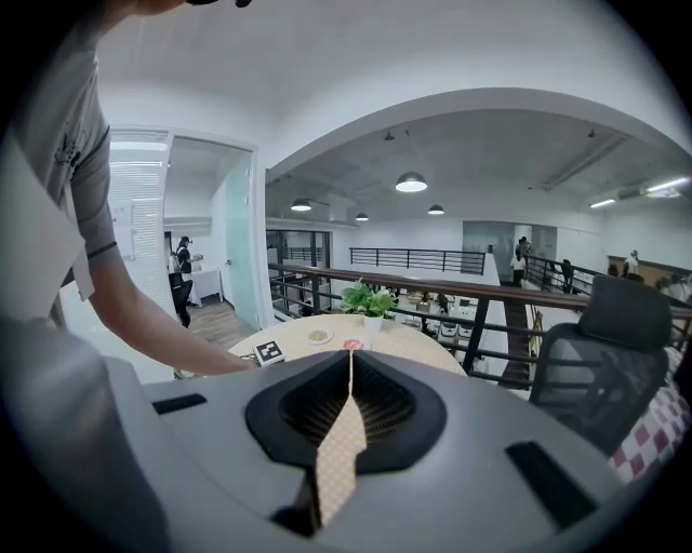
What distance separates the surface at <260, 291> from the surface at <493, 232>, in m?
7.00
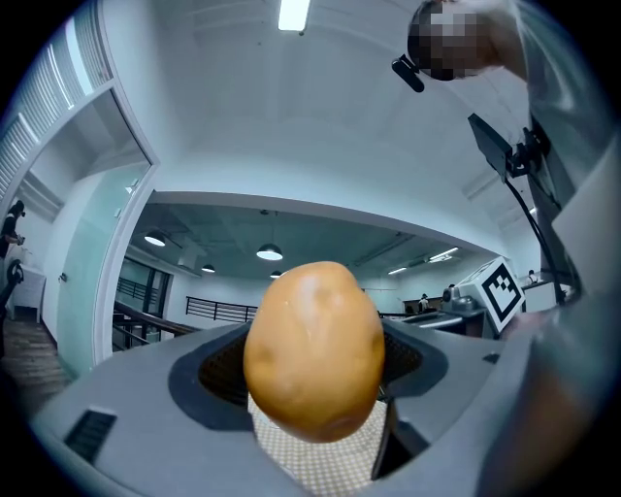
What distance separates the surface at <243, 275> from the surface at <197, 180>, in m?
5.83
